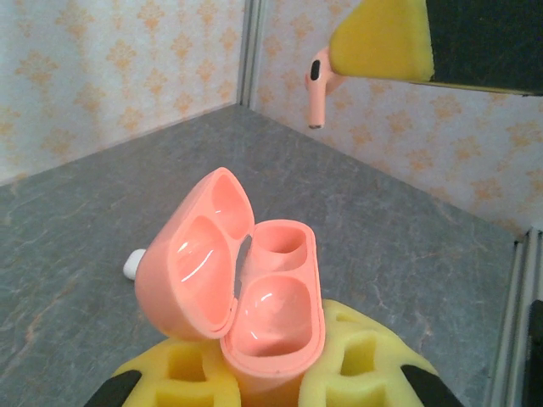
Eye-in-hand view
Quick one: the open coral charging case at 276,297 or the surface at 455,127, which is farther out from the camera? Answer in a sentence.
Between the surface at 455,127 and the open coral charging case at 276,297, the one lying at greater depth is the surface at 455,127.

ok so the surface at 131,47 and the surface at 109,234, which one is further away from the camera in this shot
Answer in a sentence.
Between the surface at 131,47 and the surface at 109,234, the object deeper in the scene is the surface at 131,47.

Is the surface at 40,365 or is the surface at 541,112 the farther one from the camera? Answer in a sentence.
Out of the surface at 40,365 and the surface at 541,112, the one further from the camera is the surface at 541,112.

camera to the surface at 159,125 distance pls
Answer in a sentence.
Relative to the camera, the surface at 159,125 sits at a depth of 0.743 meters.

What is the depth value of the surface at 208,129? Answer in a sentence.
Judging by eye, the surface at 208,129 is 0.763 meters from the camera.

